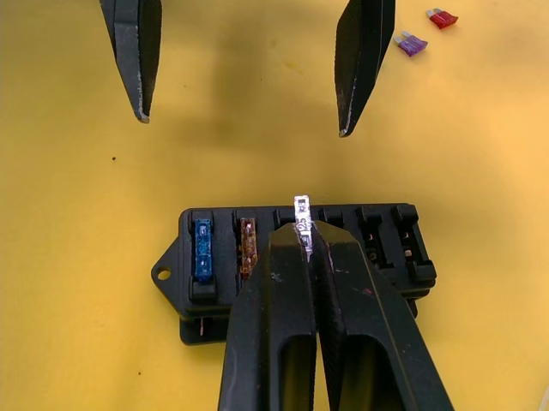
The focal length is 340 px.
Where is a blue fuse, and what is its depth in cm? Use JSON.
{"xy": [202, 226], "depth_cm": 11.6}
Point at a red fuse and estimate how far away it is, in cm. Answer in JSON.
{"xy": [441, 17], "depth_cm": 23.8}
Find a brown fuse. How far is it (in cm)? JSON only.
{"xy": [249, 246], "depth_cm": 11.6}
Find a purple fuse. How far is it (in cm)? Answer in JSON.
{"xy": [410, 43], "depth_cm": 22.0}
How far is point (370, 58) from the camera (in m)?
0.12
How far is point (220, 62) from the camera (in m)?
0.19
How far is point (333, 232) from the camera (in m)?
0.09
